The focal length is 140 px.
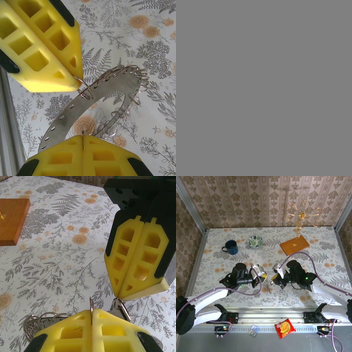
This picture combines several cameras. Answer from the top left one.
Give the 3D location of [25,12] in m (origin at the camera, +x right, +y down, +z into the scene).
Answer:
(-0.036, -0.043, 0.080)

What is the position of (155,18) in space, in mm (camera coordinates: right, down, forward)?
(143, -146, 307)

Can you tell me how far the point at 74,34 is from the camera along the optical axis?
87 millimetres

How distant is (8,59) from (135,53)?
25.1cm

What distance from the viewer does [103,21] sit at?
1.116 feet

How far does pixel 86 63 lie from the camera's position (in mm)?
296

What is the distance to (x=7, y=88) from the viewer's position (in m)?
0.32

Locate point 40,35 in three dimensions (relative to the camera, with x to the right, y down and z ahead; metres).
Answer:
(-0.026, -0.029, 0.078)

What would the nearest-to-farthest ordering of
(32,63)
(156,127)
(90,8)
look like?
(32,63) < (156,127) < (90,8)

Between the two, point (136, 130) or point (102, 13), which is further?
point (102, 13)

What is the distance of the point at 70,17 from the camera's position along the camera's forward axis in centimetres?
8.6

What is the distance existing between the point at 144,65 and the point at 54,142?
0.689 feet

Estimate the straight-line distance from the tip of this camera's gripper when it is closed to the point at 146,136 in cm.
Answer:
15.1

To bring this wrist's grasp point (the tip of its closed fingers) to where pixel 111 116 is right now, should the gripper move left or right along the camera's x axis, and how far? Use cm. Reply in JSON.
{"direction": "right", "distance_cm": 4.2}

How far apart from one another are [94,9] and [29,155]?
0.36m

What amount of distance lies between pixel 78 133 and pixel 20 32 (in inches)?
7.61

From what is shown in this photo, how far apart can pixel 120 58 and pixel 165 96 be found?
0.10m

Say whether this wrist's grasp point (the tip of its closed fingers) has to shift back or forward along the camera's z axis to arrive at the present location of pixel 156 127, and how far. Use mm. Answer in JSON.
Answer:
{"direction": "forward", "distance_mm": 120}

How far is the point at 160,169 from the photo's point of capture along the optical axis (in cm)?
18.9

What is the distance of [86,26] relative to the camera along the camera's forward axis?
34.6 centimetres

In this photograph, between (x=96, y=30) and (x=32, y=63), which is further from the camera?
(x=96, y=30)

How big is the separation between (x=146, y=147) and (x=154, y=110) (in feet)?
0.19

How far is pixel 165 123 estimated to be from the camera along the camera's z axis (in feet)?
0.70

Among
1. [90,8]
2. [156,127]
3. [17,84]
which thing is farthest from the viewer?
[90,8]

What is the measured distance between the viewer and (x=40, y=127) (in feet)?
0.83

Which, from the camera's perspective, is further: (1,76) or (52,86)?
(1,76)

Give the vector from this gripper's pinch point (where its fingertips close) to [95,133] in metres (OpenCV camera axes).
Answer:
(0.015, 0.037, 0.135)
